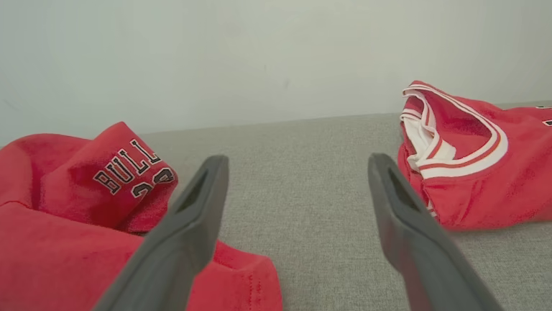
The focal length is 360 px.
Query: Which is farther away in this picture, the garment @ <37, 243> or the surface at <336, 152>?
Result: The more distant is the surface at <336, 152>.
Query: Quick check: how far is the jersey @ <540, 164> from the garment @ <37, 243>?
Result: Looks like 32.3 cm.
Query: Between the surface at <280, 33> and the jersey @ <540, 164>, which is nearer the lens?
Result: That would be the jersey @ <540, 164>.
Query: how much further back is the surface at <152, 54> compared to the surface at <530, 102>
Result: 8.9 cm behind.
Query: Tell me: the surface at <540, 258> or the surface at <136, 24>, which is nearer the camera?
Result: The surface at <540, 258> is nearer.
